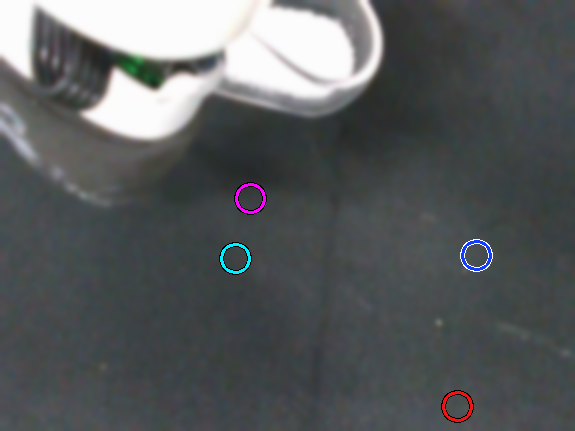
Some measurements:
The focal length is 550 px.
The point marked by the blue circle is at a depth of 13.2 cm.
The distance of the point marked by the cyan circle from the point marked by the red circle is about 5.8 cm.
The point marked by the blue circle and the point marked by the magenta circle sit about 5.6 cm from each other.
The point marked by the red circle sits 11.8 cm from the camera.
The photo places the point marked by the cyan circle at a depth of 12.6 cm.
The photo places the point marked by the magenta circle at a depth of 13.2 cm.
